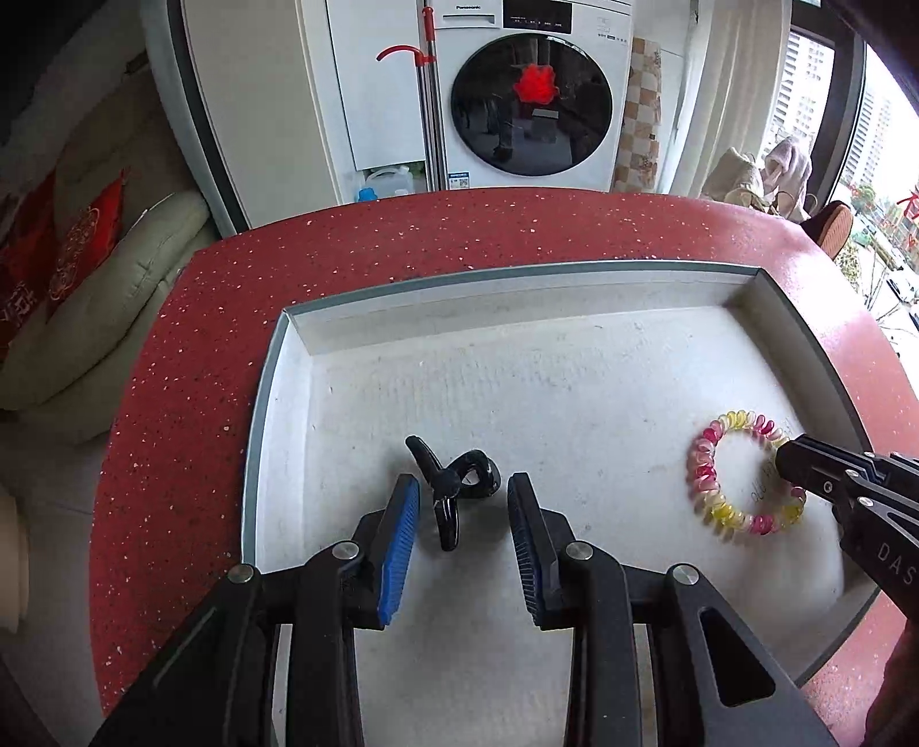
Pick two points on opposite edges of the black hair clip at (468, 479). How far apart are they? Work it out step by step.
Real span ≈ 2.5 cm
Edges: (433, 492), (498, 470)
Span in pixels = √((498 - 433)² + (492 - 470)²) = 69 px
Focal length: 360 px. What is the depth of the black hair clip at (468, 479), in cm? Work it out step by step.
Depth = focal length · real span / span in pixels = 360 · 2.5 / 69 = 13.0 cm
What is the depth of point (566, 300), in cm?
17.4
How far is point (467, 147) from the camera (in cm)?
89.4
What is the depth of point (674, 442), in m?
0.14
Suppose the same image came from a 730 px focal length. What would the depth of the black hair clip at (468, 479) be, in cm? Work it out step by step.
Depth = focal length · real span / span in pixels = 730 · 2.5 / 69 = 26.4 cm
